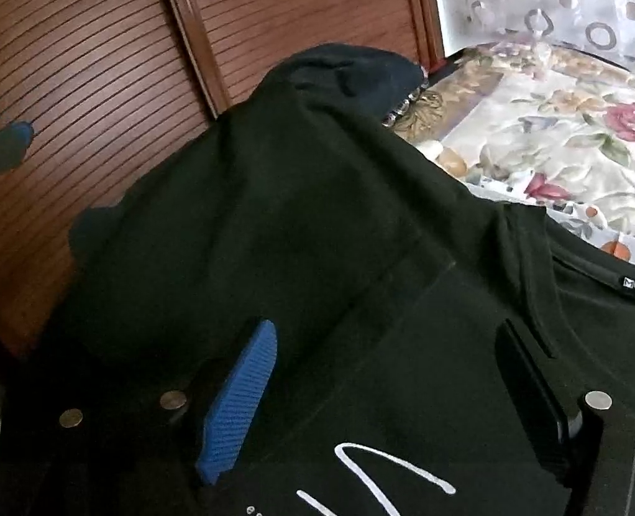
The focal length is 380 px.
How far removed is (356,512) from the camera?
0.139 m

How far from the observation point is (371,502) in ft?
0.457

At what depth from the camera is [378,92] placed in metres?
0.245

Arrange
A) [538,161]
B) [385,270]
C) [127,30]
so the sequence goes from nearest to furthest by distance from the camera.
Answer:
[385,270], [127,30], [538,161]

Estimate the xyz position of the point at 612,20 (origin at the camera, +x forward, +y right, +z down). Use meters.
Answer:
(1.071, 1.250, -1.039)

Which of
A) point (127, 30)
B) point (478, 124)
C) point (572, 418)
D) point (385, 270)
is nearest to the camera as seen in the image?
point (572, 418)

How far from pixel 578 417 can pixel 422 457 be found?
100mm

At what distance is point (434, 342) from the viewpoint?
178 mm

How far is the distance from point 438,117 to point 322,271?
0.721 meters

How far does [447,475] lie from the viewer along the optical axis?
5.42 inches

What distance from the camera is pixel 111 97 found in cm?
55.6

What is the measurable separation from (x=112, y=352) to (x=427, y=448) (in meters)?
0.157

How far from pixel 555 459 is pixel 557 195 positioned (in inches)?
24.96

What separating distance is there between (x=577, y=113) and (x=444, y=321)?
2.746ft

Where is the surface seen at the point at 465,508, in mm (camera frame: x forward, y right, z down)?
(126, 54, 105)

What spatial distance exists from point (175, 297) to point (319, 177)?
102 millimetres

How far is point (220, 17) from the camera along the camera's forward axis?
60.3cm

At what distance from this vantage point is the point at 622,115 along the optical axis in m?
0.656

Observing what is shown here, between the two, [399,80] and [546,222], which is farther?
[399,80]

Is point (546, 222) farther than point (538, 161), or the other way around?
point (538, 161)

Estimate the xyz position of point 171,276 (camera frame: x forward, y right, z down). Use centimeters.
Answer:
(19.3, -7.7, 1.1)

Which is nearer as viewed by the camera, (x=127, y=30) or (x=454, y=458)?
(x=454, y=458)

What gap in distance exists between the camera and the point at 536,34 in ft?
4.638
